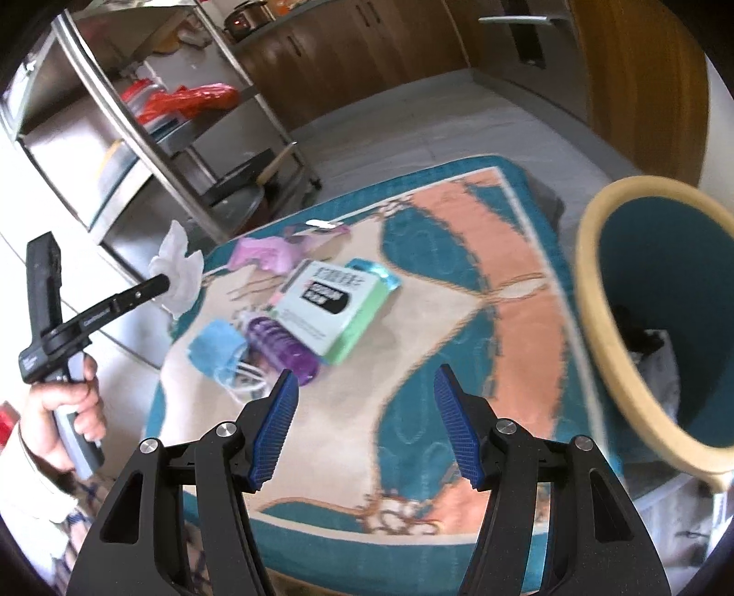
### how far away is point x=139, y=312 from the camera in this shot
~22.2 inches

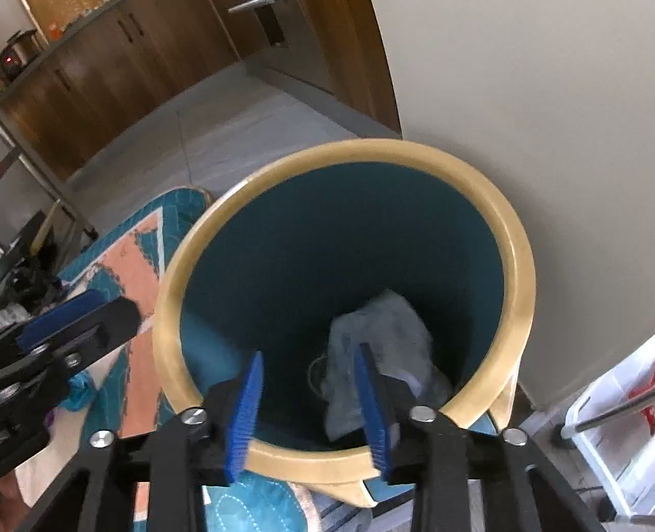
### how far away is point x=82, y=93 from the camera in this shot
~41.1 inches

